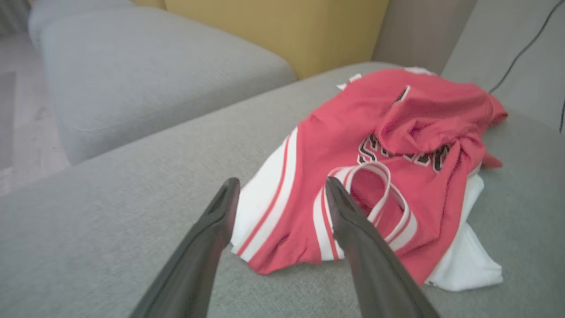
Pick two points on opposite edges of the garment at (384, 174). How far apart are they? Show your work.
True span ≈ 21.4 cm
Edge pixels: (263, 163), (484, 184)
Span in the image = √((484 - 263)² + (184 - 163)²) = 222 px
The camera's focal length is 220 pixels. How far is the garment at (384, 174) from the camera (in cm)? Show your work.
Depth = focal length · true span / span in the image = 220 · 21.4 / 222 = 21.2 cm
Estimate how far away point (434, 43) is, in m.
0.636
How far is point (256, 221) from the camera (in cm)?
17.2
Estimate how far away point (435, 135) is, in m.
0.200
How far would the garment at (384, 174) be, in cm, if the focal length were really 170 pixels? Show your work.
Depth = focal length · true span / span in the image = 170 · 21.4 / 222 = 16.4 cm
